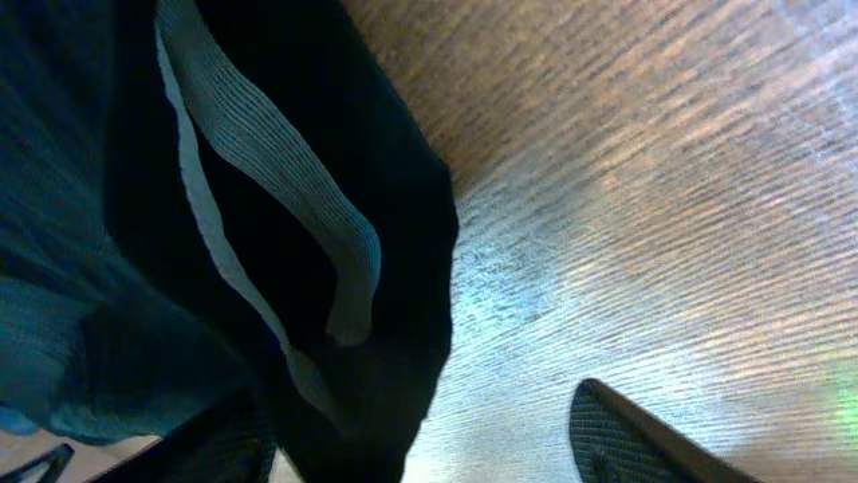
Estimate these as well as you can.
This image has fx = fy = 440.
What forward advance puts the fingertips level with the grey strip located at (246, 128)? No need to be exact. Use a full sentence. The fingertips would draw even with the grey strip located at (246, 128) after a forward move of 2cm.
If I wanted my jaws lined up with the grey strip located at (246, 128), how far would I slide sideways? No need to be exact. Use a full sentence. The TCP must translate sideways to align with the grey strip located at (246, 128), by 4cm to the left.
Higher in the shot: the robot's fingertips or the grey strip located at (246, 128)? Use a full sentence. The grey strip located at (246, 128) is higher in the shot.
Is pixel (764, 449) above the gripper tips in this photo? No.
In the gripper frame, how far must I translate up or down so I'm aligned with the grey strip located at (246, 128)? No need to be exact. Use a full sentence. In the wrist camera image, the vertical offset of the grey strip located at (246, 128) from the gripper's pointing line is 5cm up.
